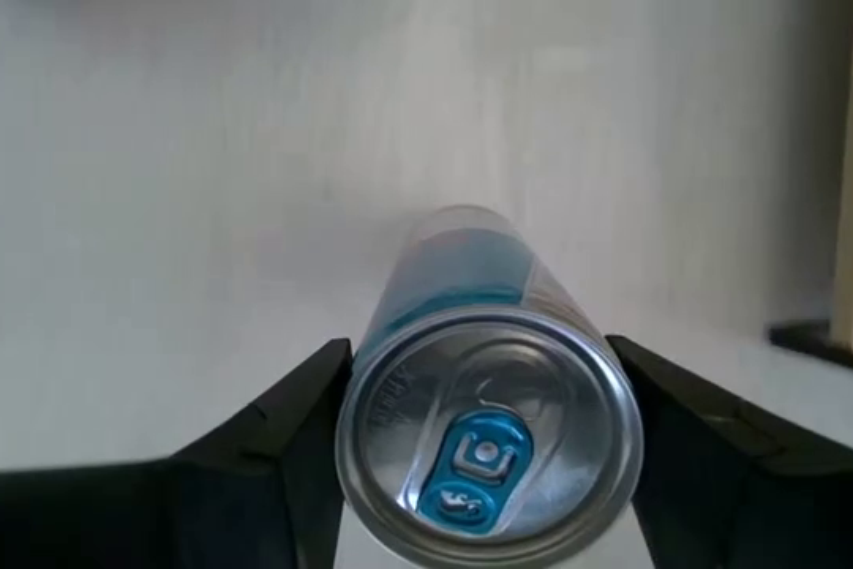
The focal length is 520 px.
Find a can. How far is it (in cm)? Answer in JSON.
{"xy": [488, 429], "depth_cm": 7.6}
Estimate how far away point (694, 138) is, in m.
0.259
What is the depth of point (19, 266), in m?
0.213
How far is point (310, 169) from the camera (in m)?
0.228
